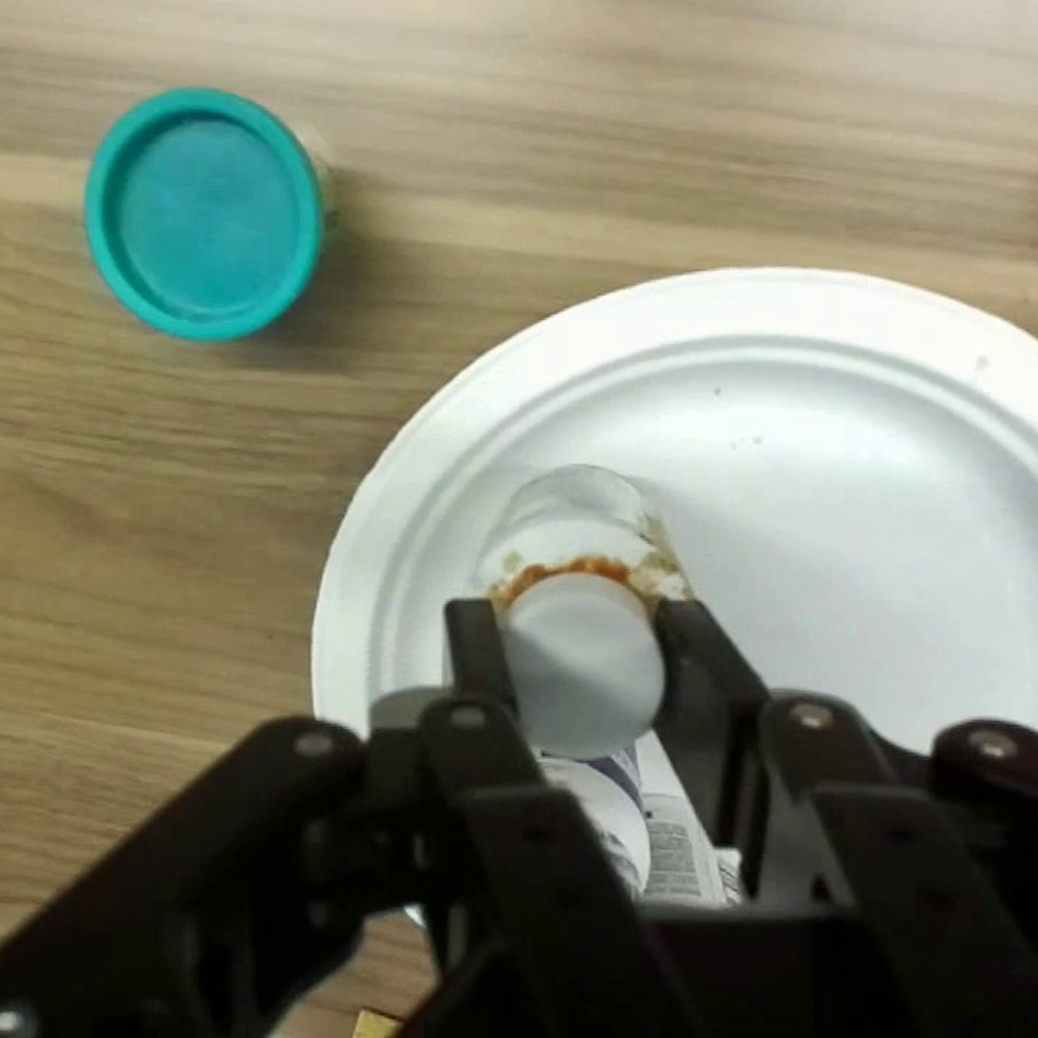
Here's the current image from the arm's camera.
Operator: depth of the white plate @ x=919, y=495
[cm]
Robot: 26.2 centimeters
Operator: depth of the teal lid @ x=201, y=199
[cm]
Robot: 22.3 centimeters
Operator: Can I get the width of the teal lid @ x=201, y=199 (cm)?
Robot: 5.1 centimeters
